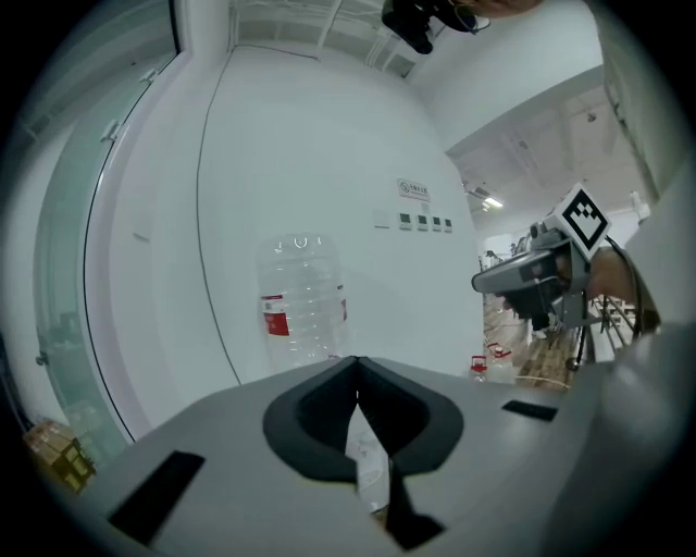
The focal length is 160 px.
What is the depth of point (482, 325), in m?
1.144
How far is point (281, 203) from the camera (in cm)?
59.3
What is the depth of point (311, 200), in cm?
64.5
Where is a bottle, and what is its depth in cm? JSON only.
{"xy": [303, 300], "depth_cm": 38.3}
